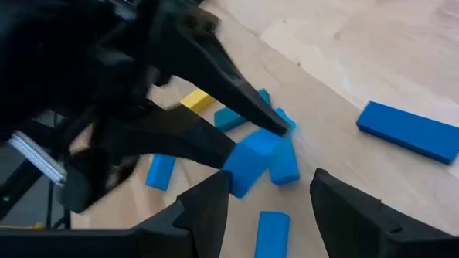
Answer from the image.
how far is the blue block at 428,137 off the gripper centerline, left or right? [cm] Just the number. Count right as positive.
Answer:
12.1
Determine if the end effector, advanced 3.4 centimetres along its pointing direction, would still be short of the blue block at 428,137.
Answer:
yes
